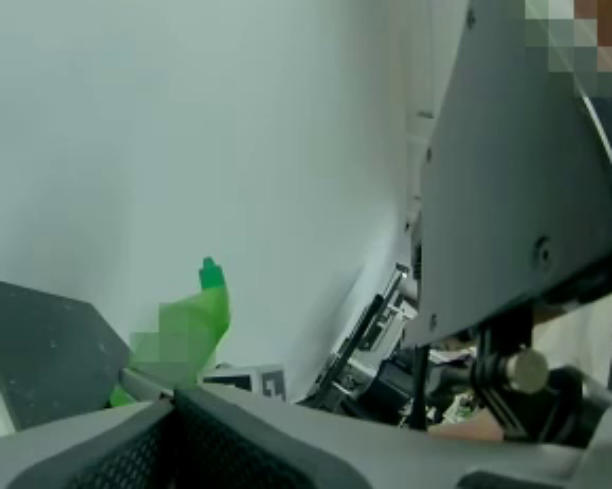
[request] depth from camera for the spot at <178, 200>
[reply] The spot at <178, 200> has a depth from the camera of 73.6 cm.
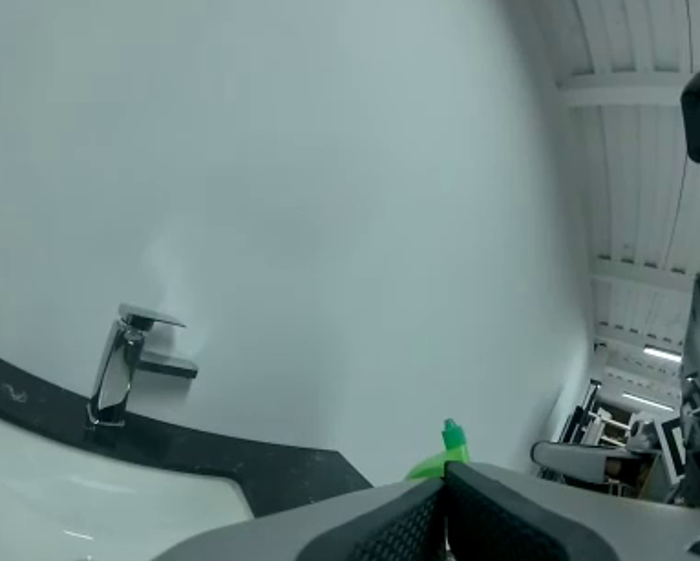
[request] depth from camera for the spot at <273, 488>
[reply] The spot at <273, 488> has a depth from the camera of 38.5 cm.
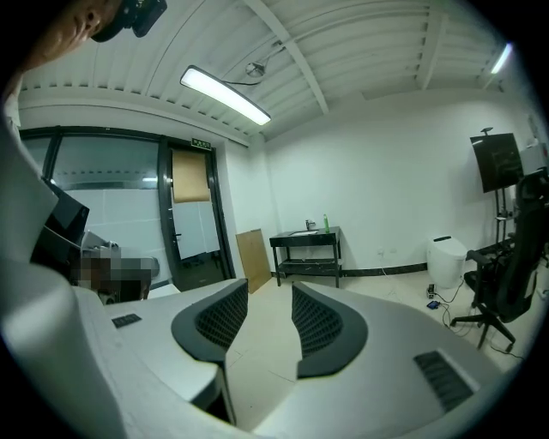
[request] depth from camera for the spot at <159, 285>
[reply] The spot at <159, 285> has a depth from the camera of 123.3 cm.
